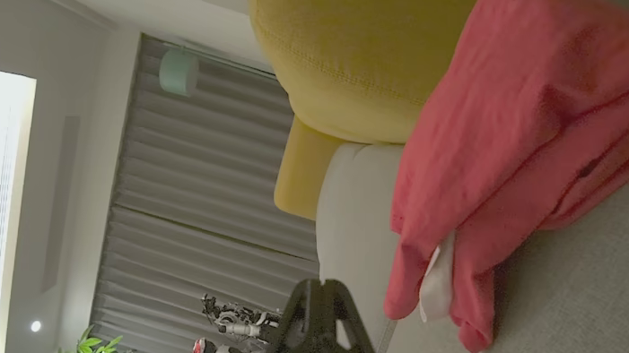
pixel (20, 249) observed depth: 323cm
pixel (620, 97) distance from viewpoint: 20cm
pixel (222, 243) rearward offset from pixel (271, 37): 324cm
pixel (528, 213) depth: 23cm
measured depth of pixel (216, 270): 389cm
